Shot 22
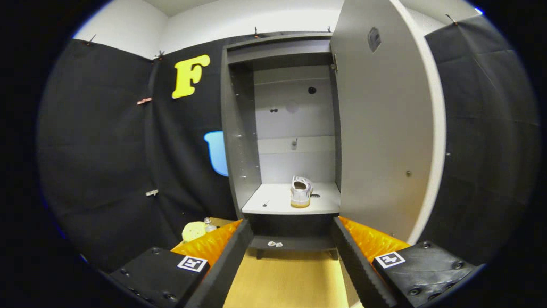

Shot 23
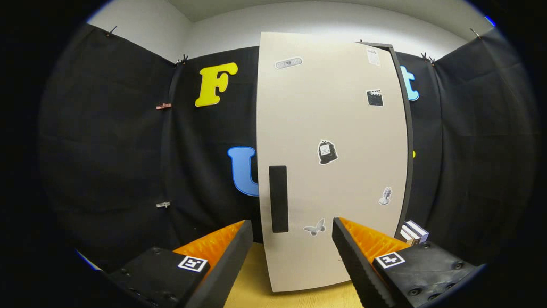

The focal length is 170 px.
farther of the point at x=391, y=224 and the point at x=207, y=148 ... The point at x=207, y=148.
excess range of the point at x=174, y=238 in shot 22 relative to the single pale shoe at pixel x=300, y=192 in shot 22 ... 37.3 cm.
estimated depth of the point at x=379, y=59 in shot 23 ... 28.5 cm.
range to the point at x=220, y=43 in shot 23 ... 93.2 cm.
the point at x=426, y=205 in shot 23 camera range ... 72.2 cm.
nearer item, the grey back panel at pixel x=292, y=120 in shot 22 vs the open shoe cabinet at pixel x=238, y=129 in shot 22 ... The open shoe cabinet.
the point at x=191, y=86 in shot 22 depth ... 88.5 cm.
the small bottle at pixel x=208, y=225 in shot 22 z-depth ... 67.4 cm.
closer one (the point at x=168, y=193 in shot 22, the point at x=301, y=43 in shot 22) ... The point at x=301, y=43 in shot 22.
